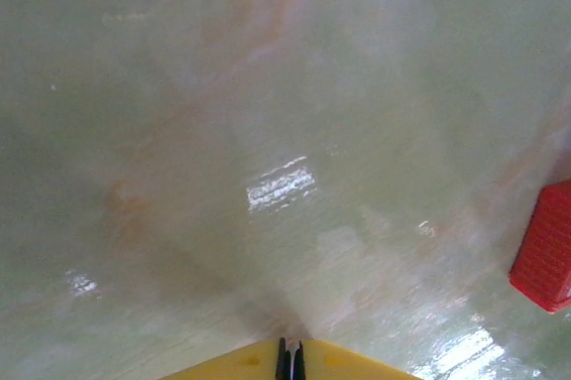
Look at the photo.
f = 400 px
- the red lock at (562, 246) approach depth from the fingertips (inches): 1.9
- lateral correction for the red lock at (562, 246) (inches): right 3.7
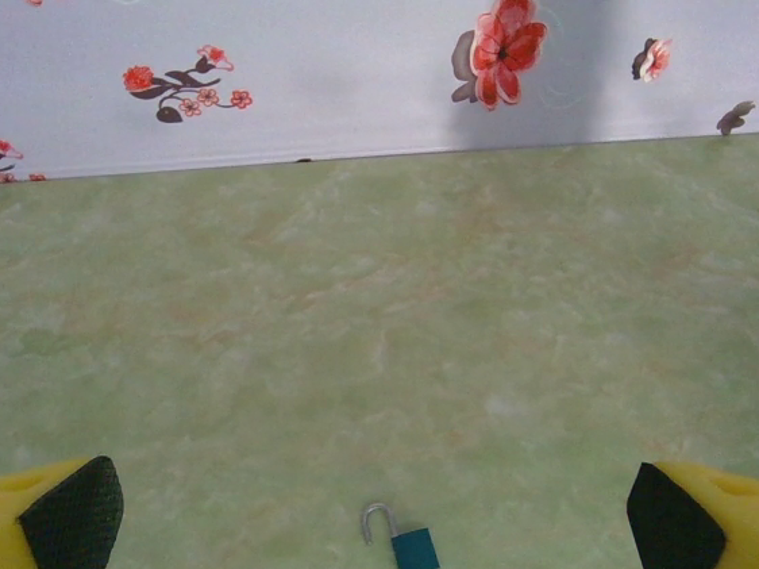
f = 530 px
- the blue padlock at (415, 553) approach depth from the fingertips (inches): 5.3
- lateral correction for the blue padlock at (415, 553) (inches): right 0.9
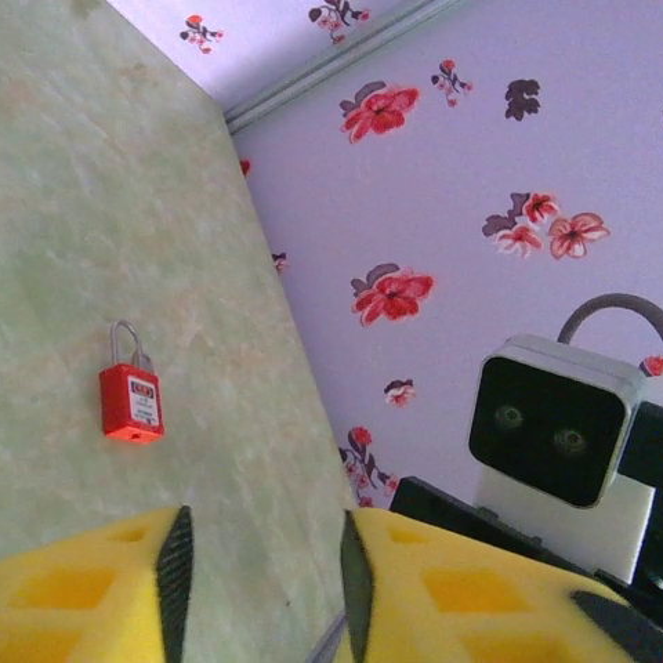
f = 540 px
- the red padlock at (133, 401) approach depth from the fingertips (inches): 8.4
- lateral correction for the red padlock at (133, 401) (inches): left 3.4
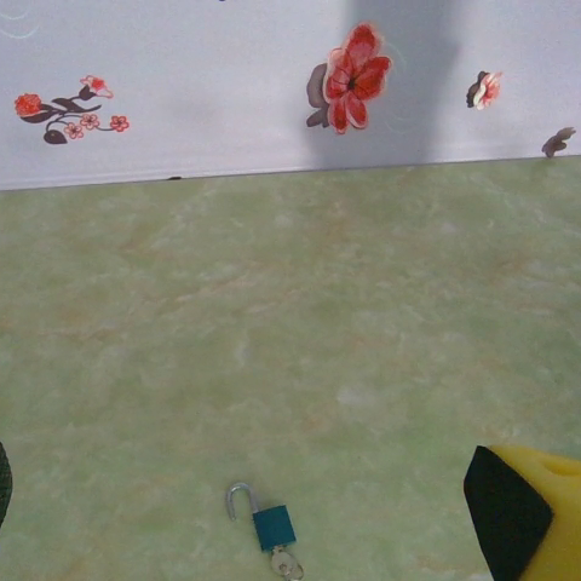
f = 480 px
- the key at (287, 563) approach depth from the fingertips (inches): 4.7
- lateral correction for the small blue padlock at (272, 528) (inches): right 0.9
